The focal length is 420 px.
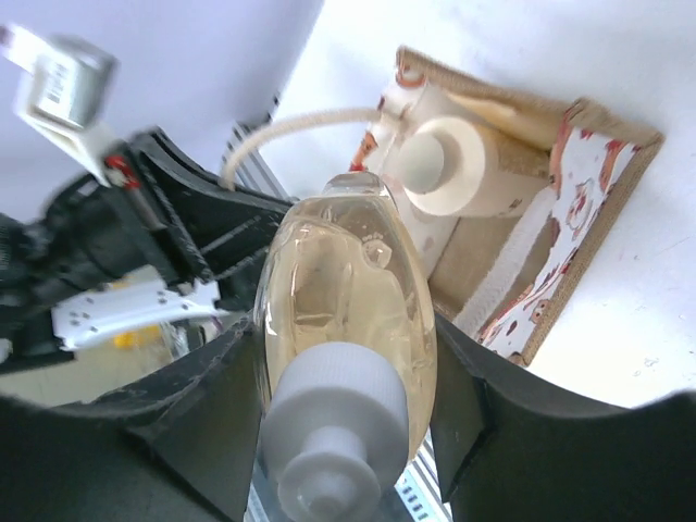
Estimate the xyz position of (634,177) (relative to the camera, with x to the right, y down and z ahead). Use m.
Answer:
(0.218, -0.066, 0.321)

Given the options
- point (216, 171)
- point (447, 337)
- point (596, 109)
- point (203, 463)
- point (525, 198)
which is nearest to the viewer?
point (203, 463)

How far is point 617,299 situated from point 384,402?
331 millimetres

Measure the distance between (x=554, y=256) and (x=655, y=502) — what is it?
239mm

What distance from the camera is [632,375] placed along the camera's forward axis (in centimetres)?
33.3

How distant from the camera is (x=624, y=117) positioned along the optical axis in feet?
1.070

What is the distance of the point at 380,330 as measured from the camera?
0.106 m

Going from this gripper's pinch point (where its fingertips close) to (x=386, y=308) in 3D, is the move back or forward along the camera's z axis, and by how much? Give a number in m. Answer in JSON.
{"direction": "back", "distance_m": 0.041}

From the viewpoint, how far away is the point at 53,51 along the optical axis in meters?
0.215

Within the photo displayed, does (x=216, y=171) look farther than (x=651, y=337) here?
Yes

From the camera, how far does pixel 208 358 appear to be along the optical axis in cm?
9.6

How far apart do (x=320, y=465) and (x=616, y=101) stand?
1.226 ft

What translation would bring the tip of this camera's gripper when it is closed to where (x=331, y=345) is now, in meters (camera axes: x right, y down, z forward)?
(-0.002, 0.000, -0.060)

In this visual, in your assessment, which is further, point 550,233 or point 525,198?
point 525,198

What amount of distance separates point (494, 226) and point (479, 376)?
1.138ft

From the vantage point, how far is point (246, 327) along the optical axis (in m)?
0.119

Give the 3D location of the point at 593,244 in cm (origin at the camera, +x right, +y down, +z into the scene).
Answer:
(19.9, -1.6, 34.4)

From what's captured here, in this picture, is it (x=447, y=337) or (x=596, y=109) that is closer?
(x=447, y=337)

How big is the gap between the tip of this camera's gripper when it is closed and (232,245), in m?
0.163

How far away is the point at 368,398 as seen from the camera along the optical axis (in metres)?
0.079

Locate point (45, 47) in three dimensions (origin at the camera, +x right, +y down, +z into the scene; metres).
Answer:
(-0.156, -0.111, 0.214)

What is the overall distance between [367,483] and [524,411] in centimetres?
2.9

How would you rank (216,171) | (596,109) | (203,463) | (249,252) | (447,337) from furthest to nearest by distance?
(216,171)
(249,252)
(596,109)
(447,337)
(203,463)

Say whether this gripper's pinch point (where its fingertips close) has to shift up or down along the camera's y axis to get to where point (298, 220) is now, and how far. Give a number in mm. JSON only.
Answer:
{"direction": "up", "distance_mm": 30}

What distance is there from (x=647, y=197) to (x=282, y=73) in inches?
22.61

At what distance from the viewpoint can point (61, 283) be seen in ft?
0.872

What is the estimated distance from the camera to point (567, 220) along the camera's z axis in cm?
25.0
